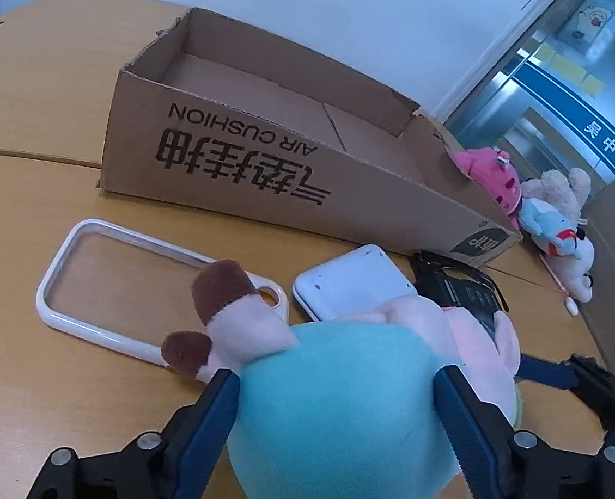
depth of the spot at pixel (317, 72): 19.5 in
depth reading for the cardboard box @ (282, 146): 8.2 in
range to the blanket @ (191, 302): not found
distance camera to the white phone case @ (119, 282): 6.8 in
